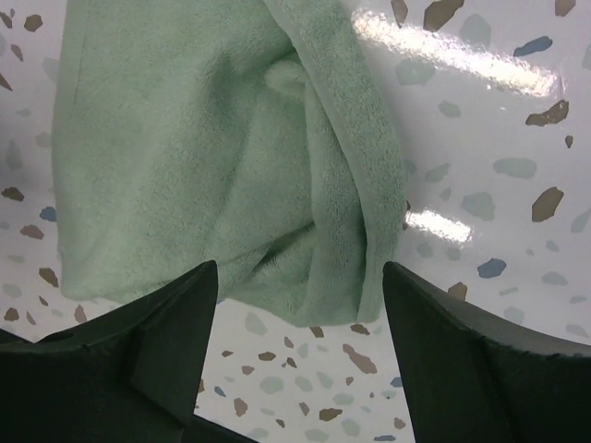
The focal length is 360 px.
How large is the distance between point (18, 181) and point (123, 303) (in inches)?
5.68

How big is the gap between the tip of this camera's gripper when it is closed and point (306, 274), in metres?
0.063

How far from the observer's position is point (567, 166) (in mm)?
185

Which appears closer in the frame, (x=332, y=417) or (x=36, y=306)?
(x=332, y=417)

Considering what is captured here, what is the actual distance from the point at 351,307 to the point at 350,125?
4.23 inches

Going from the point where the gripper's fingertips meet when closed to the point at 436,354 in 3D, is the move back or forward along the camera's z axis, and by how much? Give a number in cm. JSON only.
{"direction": "back", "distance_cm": 5.9}

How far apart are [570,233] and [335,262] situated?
0.427ft

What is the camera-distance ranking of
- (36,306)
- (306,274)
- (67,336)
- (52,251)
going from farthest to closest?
1. (36,306)
2. (52,251)
3. (306,274)
4. (67,336)

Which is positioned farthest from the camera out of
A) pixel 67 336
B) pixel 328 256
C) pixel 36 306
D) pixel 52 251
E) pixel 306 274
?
pixel 36 306

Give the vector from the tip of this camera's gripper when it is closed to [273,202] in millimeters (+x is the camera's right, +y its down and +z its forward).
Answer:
(-14, -31, 46)

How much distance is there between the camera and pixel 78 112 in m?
0.231

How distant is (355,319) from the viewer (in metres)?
0.226

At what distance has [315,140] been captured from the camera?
18.0cm

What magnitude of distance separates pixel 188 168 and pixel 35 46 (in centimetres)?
13.9

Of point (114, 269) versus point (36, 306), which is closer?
point (114, 269)

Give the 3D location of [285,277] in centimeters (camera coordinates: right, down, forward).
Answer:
(-1.0, 2.9, 21.2)

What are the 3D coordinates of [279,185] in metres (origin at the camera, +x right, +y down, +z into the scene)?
(-0.013, -0.023, 0.195)

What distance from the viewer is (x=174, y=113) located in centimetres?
18.7

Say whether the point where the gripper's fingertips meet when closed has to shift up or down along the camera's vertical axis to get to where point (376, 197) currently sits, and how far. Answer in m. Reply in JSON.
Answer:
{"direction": "up", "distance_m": 0.033}

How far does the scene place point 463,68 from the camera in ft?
0.589

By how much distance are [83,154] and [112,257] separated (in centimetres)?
8.9

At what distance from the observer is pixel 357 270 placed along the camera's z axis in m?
0.200

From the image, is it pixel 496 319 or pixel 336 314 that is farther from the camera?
pixel 336 314

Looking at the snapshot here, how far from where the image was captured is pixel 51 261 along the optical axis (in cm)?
28.4

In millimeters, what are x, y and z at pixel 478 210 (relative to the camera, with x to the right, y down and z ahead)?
(99, -9, 203)

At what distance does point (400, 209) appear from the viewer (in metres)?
0.188

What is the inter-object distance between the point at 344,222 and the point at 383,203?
22 millimetres
